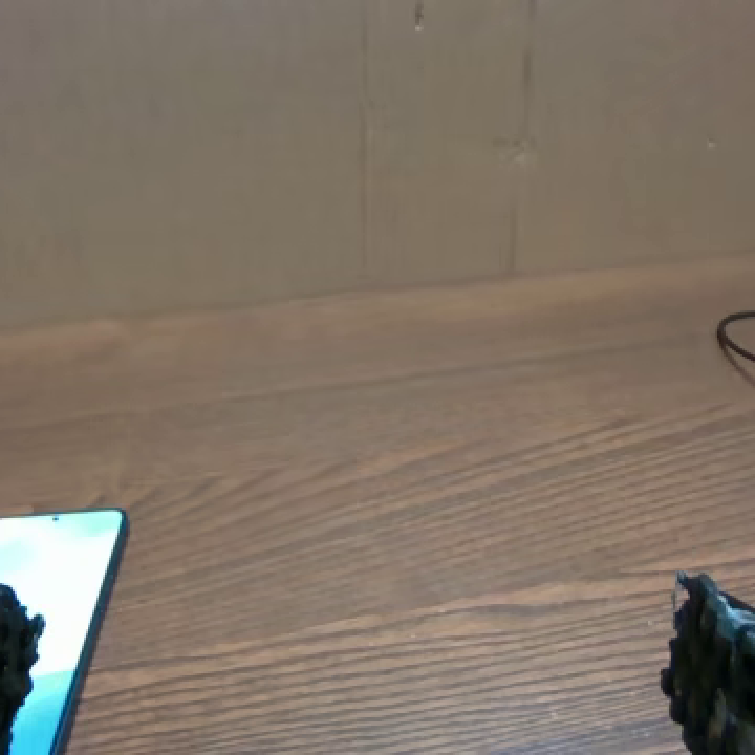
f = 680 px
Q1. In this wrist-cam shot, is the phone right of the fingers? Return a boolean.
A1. false

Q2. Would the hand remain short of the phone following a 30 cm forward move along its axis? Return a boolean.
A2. false

